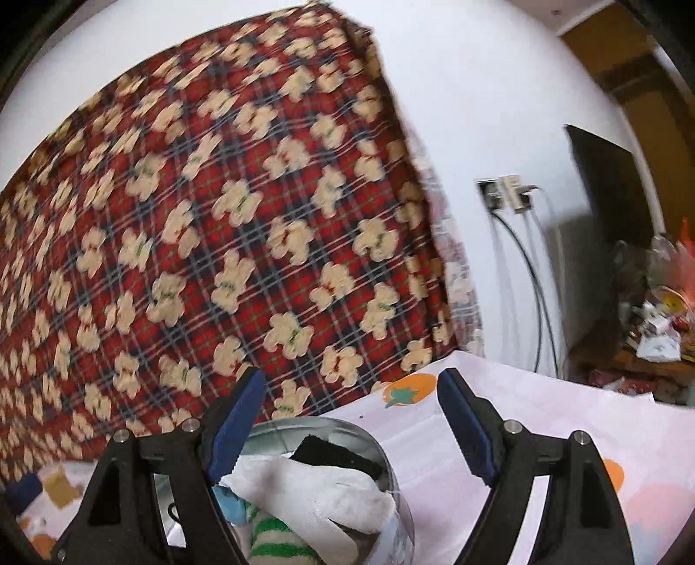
- Of point 472,224 and point 164,331, which sits deeper in the scene?
- Farther: point 472,224
- Find which of point 498,440 and point 155,299 lies farther from the camera.
- Point 155,299 is deeper.
- In three-dimensional space, how far apart are point 472,224 and point 219,101?
- I get 0.547 m.
- Find the distance between point 232,315 and point 164,331.
- About 0.111 m.
- Give me the direct distance from point 155,299 to point 498,440.
- Approximately 0.412 m.
